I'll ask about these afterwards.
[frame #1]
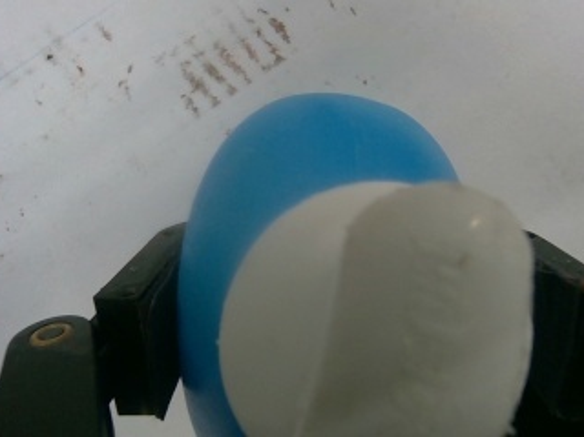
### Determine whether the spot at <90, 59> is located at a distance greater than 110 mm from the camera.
Yes.

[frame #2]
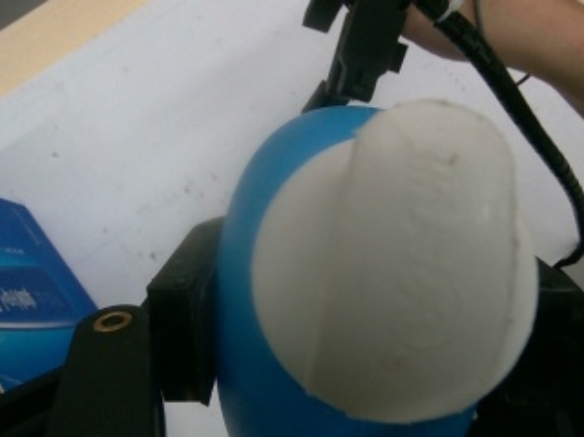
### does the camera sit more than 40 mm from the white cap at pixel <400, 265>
Yes.

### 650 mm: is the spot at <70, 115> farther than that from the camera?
No.

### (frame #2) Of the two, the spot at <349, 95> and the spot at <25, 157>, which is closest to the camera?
The spot at <349, 95>.

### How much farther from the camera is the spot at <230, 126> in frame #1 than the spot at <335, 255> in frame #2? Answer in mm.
167 mm.

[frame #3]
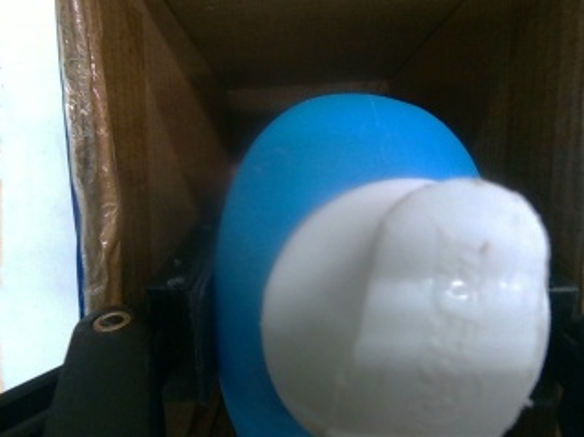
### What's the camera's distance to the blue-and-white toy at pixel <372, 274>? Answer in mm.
57 mm.

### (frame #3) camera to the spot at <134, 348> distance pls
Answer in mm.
62 mm.

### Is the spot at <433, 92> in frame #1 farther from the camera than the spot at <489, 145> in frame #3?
Yes.

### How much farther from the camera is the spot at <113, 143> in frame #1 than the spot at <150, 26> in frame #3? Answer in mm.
118 mm.

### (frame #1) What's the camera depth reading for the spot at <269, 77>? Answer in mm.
225 mm.

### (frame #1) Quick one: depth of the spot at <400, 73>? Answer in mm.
231 mm.

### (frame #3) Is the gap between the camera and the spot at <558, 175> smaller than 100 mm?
Yes.

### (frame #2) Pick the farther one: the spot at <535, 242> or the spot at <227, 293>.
The spot at <535, 242>.

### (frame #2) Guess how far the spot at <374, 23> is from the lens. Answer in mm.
221 mm.

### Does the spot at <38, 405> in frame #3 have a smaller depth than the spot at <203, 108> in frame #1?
Yes.

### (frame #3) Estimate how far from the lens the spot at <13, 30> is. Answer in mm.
238 mm.

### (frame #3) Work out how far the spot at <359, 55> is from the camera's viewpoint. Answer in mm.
175 mm.

